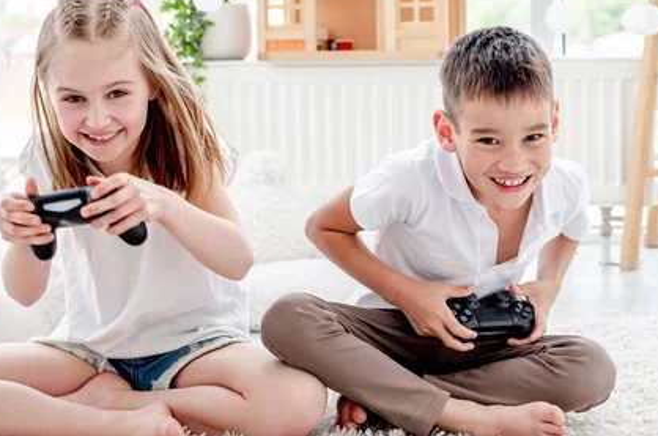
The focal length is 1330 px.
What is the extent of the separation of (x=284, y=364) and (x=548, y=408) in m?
0.32

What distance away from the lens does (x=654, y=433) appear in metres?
1.63

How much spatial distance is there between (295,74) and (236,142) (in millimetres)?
226

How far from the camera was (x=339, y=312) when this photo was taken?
5.52 ft

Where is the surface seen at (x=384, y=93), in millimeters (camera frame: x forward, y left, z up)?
(3191, -134, 298)

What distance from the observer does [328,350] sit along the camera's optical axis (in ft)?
5.25

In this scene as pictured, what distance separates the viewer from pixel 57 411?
1.59 m

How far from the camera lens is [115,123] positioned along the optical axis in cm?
158

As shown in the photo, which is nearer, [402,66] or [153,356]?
[153,356]

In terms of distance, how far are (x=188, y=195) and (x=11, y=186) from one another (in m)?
1.89

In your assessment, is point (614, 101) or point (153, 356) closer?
point (153, 356)

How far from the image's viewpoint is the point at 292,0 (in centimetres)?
315

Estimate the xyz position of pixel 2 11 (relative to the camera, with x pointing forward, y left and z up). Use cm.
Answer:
(354, 88, 56)

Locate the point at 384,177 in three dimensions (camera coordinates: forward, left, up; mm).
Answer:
(1673, -70, 51)

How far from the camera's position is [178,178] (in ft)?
5.48

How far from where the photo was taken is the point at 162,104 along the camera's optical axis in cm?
165

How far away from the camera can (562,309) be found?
254 centimetres

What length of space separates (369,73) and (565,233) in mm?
1470

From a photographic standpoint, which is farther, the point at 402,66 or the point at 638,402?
the point at 402,66

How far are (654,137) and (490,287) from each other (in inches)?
55.2

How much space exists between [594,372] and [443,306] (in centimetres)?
20
